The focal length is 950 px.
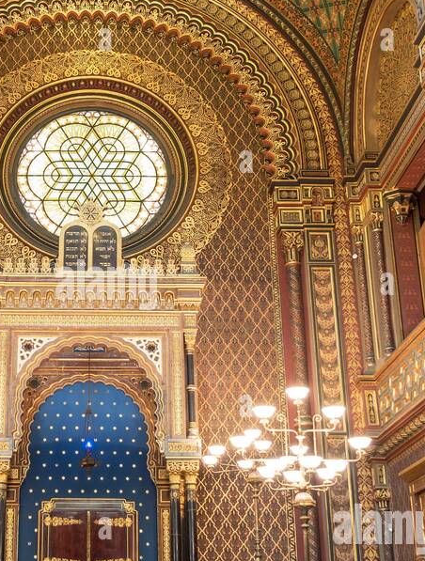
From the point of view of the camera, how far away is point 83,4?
1585cm

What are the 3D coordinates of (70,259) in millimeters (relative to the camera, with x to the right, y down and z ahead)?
(-2164, -314, 14336)

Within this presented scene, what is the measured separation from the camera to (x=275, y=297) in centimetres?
1492

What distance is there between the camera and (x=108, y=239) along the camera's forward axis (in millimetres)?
14542

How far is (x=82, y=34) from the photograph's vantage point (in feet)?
52.4

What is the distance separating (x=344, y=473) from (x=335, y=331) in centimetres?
218

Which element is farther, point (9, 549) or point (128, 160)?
point (128, 160)

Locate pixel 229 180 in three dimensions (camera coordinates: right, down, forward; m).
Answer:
(0.26, -1.59, 15.48)

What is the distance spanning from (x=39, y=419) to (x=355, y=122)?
22.1 feet

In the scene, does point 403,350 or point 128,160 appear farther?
point 128,160

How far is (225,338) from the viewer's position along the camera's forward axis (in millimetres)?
14600

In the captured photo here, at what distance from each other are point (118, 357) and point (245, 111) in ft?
15.4

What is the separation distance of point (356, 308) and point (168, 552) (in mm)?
4662

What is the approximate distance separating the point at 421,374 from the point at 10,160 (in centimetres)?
728

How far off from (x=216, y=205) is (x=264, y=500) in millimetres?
4681

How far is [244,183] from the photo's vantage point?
1552 cm

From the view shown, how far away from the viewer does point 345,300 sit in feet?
48.8

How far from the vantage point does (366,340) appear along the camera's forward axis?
14.6 metres

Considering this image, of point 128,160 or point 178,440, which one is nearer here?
point 178,440

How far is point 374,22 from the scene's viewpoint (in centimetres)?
1486

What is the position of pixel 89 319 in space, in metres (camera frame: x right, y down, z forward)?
(-1.77, 0.57, 13.62)
